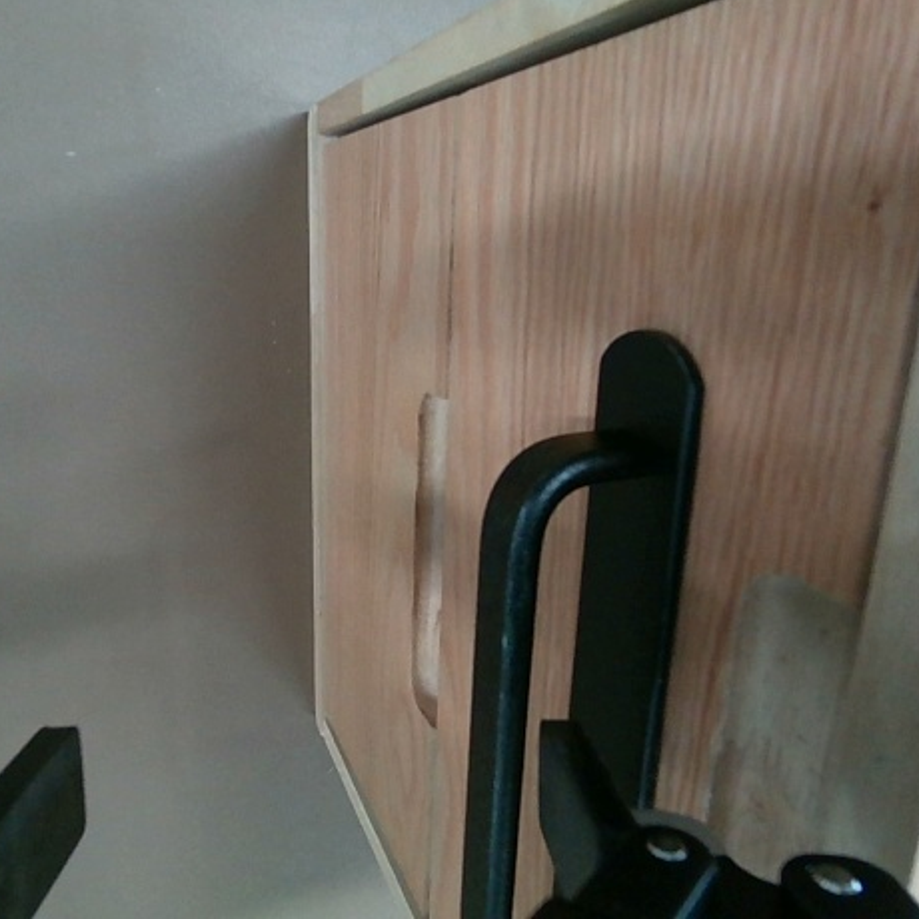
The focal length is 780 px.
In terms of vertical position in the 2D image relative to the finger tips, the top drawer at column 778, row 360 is further up.
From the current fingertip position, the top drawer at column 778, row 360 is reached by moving 3.1in right, 2.9in up and 1.2in back.
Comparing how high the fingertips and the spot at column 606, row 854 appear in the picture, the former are higher.
